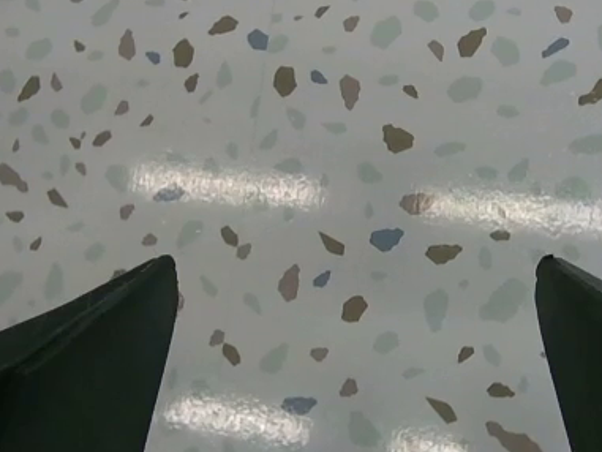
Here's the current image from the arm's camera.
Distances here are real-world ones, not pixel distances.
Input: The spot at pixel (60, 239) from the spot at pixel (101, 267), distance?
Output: They're about 35 mm apart.
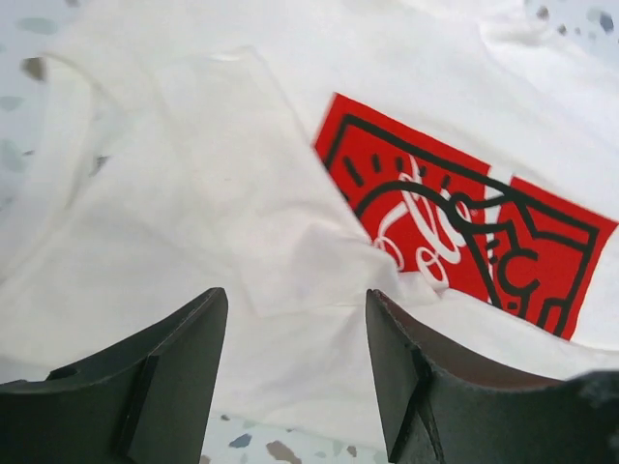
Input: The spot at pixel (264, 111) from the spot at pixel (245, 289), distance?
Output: They're about 124 mm apart.
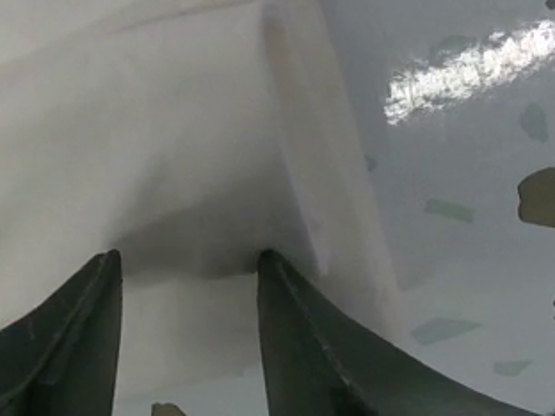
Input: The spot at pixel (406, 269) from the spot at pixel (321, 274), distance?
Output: They're about 19 mm apart.
